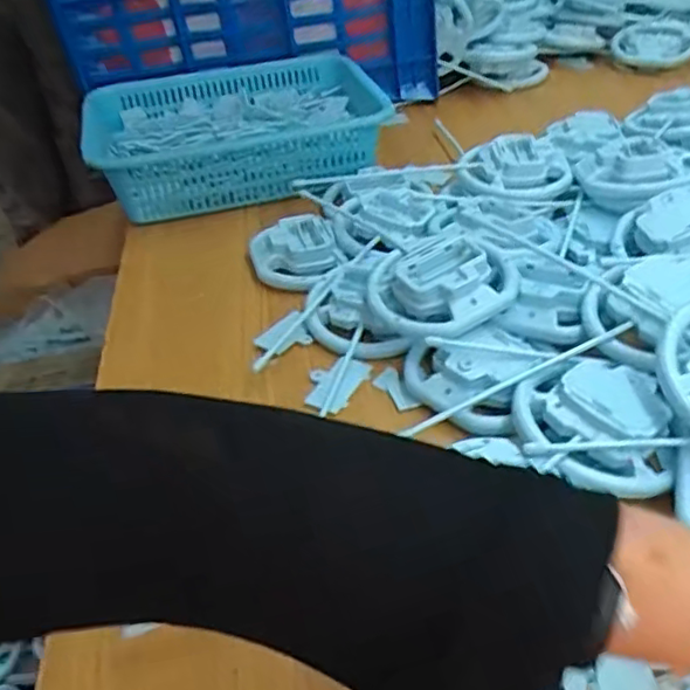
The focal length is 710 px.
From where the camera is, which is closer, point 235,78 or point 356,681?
point 356,681

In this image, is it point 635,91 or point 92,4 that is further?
point 635,91

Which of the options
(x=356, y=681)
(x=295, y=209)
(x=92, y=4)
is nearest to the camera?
(x=356, y=681)

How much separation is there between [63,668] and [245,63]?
0.713m

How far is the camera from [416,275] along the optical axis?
1.651 feet

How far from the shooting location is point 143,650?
1.118ft

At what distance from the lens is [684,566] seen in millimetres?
223

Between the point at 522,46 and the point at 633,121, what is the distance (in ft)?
0.984

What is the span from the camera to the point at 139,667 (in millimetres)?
336

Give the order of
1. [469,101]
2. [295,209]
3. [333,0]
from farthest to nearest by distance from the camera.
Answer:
[469,101] → [333,0] → [295,209]

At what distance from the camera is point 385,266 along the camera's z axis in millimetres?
529

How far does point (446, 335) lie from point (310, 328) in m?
0.109

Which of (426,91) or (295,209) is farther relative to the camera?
(426,91)

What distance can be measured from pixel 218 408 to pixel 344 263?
0.357 m

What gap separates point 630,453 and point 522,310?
0.451 ft

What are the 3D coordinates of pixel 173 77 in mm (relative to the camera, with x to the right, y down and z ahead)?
(-197, -307, 811)

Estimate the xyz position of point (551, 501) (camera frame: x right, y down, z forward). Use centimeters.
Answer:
(7.2, 5.5, 24.7)

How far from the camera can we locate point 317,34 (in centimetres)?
90.2

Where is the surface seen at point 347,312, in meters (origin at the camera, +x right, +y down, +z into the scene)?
(0.002, -0.024, 0.534)

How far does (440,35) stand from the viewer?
3.122ft

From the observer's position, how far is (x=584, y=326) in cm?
48.9

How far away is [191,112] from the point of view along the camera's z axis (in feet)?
2.586

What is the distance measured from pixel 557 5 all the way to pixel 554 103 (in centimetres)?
18.5
